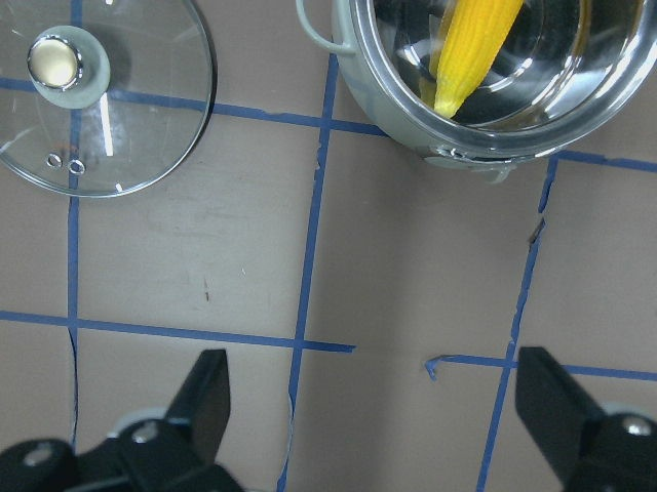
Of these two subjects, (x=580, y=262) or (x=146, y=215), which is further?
(x=580, y=262)

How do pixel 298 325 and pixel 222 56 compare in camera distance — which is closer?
pixel 222 56

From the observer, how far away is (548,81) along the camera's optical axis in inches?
15.88

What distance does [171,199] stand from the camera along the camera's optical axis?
1.588ft

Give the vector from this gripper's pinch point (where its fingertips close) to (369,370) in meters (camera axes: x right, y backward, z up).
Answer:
(0.024, -0.375, -0.102)

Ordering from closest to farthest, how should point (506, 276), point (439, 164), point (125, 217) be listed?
1. point (439, 164)
2. point (125, 217)
3. point (506, 276)

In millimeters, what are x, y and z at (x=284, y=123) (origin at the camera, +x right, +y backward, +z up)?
(-51, -474, 119)

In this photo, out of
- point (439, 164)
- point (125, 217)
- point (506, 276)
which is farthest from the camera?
point (506, 276)

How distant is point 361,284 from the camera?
51.3 cm

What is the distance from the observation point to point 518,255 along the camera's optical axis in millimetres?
515

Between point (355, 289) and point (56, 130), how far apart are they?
13.23 inches

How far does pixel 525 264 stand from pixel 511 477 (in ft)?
0.863

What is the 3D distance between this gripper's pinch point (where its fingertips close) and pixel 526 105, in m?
0.335

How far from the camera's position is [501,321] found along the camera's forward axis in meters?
0.530

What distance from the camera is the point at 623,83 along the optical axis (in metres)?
0.354

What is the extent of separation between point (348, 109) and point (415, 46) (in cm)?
8.6

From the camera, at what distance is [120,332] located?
1.676 ft

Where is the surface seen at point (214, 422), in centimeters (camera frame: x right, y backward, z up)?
(-3.3, -12.7, -4.7)

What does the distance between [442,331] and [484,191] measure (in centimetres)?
15.9

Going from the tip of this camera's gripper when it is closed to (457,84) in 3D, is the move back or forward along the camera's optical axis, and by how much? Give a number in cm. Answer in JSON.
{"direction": "forward", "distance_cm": 23.9}

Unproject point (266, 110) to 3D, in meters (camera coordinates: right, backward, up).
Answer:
(-0.069, -0.470, 0.132)

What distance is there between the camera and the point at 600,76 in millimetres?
367

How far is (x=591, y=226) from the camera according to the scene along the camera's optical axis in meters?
0.512

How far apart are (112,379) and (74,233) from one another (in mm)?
164

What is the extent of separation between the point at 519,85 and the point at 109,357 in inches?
19.35

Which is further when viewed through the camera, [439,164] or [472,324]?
[472,324]

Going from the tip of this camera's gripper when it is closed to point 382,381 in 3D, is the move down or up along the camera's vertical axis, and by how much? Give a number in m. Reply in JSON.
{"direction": "down", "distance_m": 0.116}
